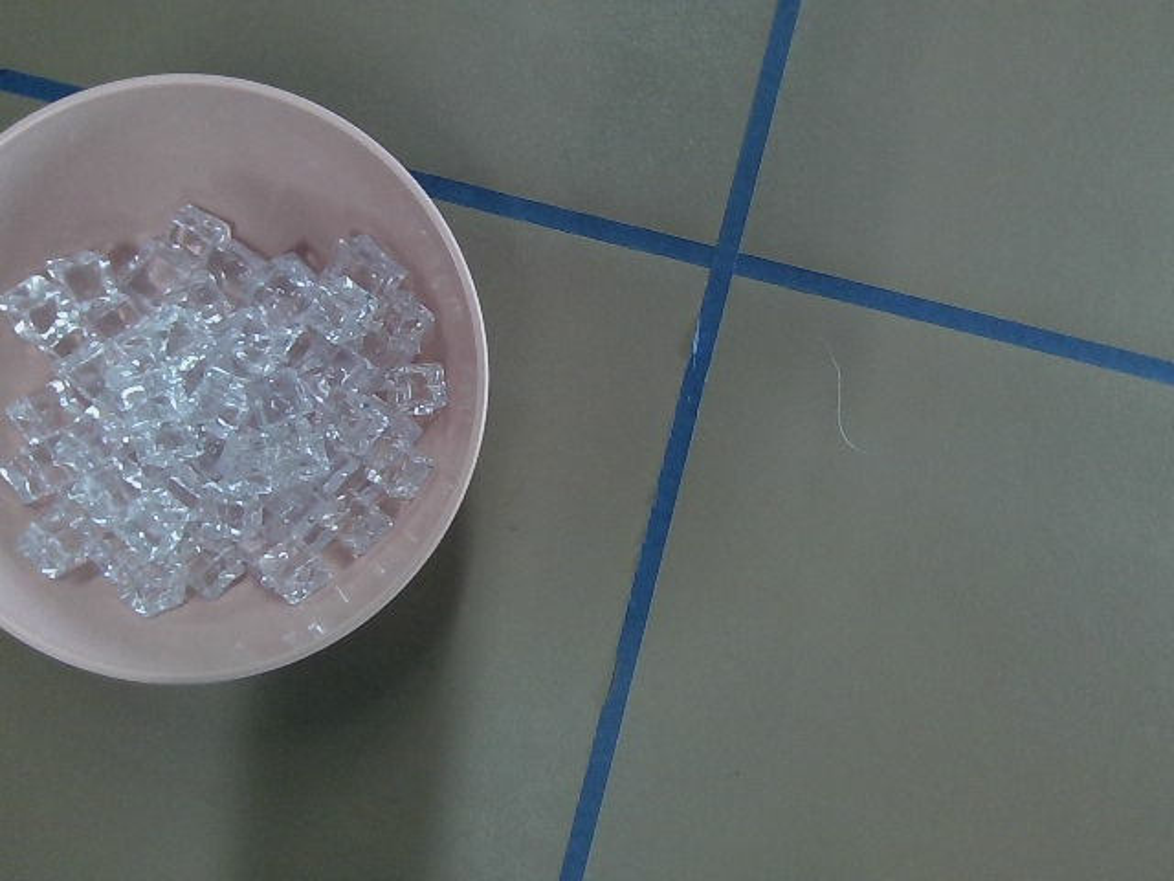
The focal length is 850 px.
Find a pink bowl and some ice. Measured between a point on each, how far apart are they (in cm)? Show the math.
Pink bowl: at (99, 166), depth ≈ 30.7 cm
Ice: at (239, 402), depth ≈ 32.4 cm
Difference across the image ≈ 9.6 cm
Depth difference = 32.4 − 30.7 = 1.7 cm
Total distance = √(difference across the image² + depth difference²) = √(9.6² + 1.7²) = 9.7 cm
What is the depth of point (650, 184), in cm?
38.0
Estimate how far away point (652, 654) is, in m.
0.377
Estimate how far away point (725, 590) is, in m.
0.379
